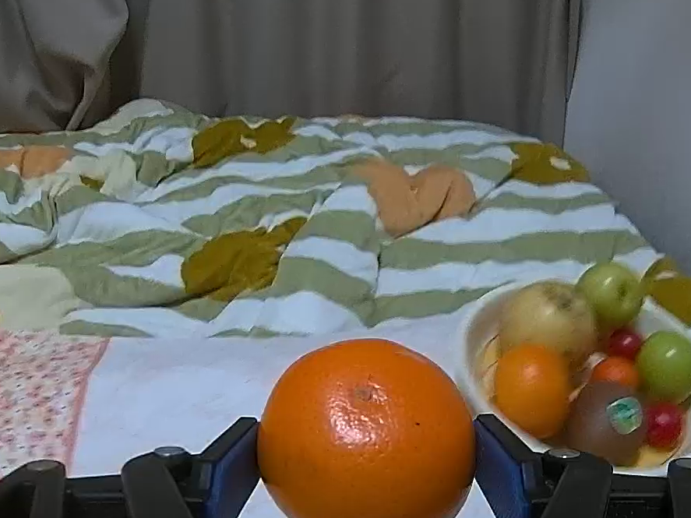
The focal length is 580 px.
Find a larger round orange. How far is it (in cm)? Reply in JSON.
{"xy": [364, 427], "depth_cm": 12.7}
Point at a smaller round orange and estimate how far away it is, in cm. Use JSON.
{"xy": [533, 374], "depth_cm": 33.5}
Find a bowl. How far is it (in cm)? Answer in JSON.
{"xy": [477, 353], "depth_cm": 40.9}
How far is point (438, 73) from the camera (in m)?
1.452
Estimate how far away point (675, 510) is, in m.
0.081
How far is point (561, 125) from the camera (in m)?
1.443
